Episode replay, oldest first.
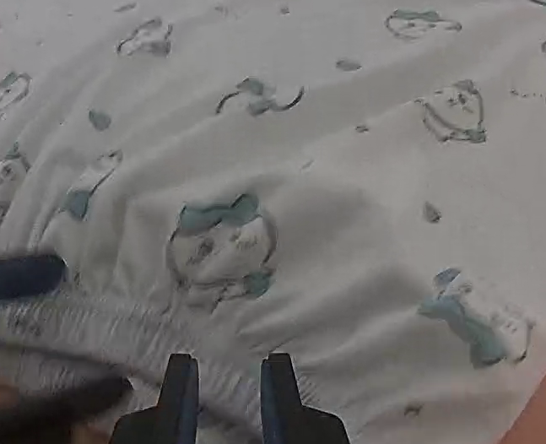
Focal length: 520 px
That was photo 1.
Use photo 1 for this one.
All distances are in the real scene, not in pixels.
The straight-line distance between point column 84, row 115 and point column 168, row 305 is 11.2 cm.
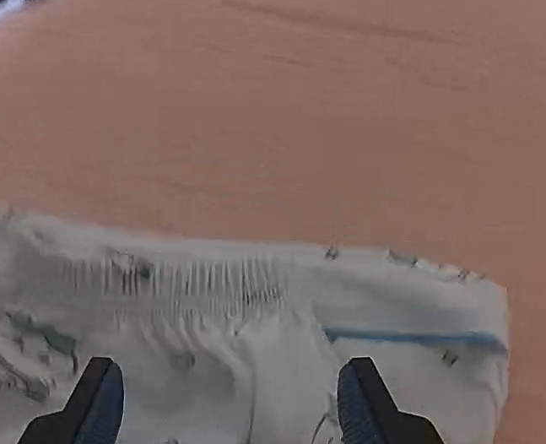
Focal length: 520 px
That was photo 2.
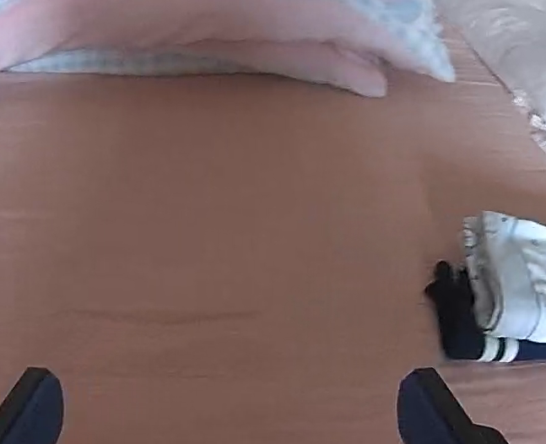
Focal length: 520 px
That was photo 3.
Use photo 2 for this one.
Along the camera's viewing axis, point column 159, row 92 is 27.3 cm out.
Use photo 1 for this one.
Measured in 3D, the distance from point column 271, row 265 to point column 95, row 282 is 6.3 cm.
